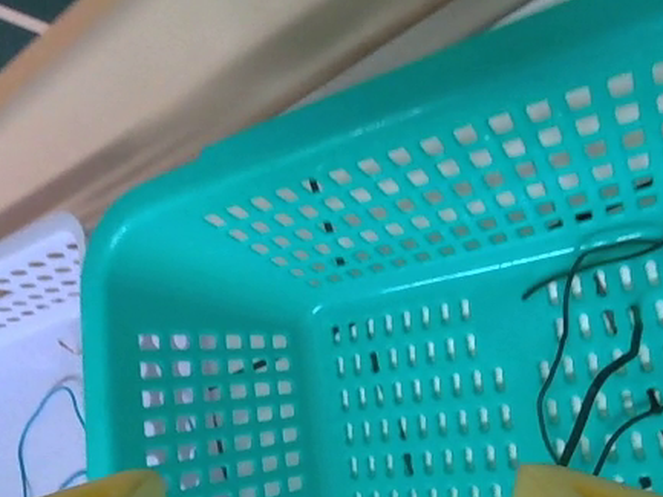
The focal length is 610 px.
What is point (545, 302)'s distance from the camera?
239 mm

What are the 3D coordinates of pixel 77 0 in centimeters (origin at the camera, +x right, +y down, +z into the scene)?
(-10.2, -10.0, 24.5)

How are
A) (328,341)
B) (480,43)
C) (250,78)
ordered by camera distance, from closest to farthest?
(480,43) → (328,341) → (250,78)

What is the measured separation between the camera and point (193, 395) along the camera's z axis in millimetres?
236

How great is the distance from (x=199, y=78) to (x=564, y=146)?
0.632 ft

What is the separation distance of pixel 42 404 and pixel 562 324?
31.6 centimetres

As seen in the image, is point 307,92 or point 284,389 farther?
point 307,92

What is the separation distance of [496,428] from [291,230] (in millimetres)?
114

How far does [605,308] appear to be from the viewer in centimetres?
22.7

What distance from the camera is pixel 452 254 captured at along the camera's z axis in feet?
0.81

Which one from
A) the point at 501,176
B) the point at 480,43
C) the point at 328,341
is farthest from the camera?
the point at 328,341

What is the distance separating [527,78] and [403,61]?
0.16m

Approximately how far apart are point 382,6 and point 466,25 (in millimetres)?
42

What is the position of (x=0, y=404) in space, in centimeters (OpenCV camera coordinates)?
(-22.4, 10.6, 39.9)

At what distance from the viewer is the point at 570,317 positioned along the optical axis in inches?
9.19

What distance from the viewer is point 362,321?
0.908ft

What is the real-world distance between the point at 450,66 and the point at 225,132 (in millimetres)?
211

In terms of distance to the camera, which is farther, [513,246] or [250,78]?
[250,78]

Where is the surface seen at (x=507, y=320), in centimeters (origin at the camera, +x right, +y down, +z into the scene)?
(7.2, 2.9, 24.5)

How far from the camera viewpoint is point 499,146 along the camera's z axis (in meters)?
0.18

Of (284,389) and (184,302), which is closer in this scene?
(184,302)

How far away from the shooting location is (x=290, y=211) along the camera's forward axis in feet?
0.70

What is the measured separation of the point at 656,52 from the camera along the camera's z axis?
5.77 inches
